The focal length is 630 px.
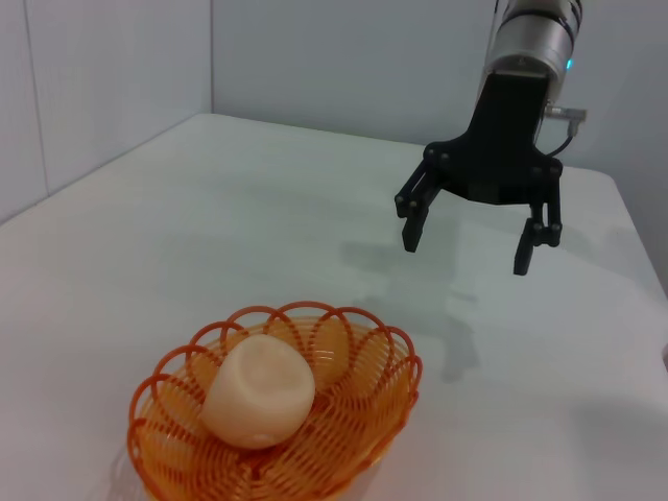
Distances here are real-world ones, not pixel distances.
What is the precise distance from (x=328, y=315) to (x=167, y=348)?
4.67 inches

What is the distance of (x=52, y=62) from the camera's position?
1.994 feet

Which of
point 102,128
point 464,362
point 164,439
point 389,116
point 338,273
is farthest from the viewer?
point 389,116

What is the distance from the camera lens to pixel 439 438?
0.387 meters

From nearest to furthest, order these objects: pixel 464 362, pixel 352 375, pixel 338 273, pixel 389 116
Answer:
pixel 352 375, pixel 464 362, pixel 338 273, pixel 389 116

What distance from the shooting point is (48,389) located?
1.297 feet

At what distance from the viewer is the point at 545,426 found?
40.7 centimetres

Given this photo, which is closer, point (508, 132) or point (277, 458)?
point (277, 458)

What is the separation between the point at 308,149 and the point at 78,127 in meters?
0.298

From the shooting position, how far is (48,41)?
59.6 centimetres

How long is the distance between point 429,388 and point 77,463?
22.0 cm

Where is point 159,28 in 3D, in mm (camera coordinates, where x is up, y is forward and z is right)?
(274, 781, -204)

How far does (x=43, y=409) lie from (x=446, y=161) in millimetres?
301

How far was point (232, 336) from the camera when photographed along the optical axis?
381 mm

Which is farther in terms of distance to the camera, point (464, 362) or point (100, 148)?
point (100, 148)

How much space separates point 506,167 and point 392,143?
0.491 metres

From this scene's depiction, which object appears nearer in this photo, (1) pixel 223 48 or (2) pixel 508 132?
(2) pixel 508 132

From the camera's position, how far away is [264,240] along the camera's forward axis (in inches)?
23.63

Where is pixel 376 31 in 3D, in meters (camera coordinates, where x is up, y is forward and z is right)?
(0.300, 0.866, 0.067)

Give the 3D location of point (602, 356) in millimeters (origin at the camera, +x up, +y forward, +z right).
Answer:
(-77, 481, 206)

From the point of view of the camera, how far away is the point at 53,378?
405 mm

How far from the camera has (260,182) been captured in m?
0.733

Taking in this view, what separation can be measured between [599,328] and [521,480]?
0.657 feet
